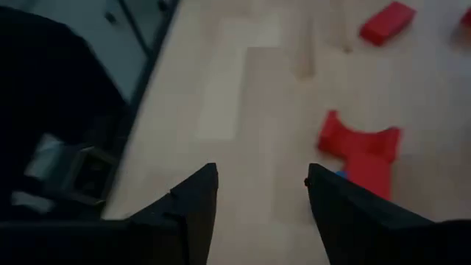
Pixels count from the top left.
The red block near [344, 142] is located 13.4 centimeters from the end effector's fingertips.
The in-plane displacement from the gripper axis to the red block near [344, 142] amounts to 8.5 centimeters right and 2.7 centimeters down.
